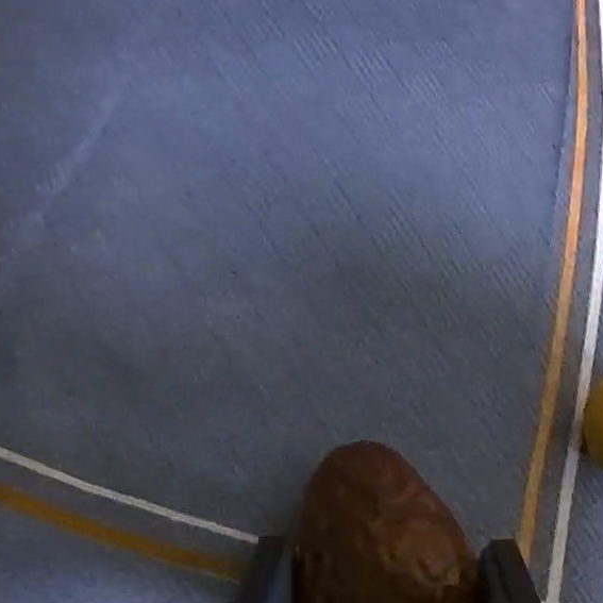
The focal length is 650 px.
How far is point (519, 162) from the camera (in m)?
0.166
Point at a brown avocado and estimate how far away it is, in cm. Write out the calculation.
Location: (382, 560)
Edges: (295, 564), (476, 556)
Apparent size = √((476 − 295)² + (564 − 556)²) = 181 px
Physical size ≈ 3.2 cm
Depth = focal length × physical size ÷ apparent size = 650 × 3.2 ÷ 181 = 11.5 cm
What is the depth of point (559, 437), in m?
0.151
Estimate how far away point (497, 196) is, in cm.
16.1
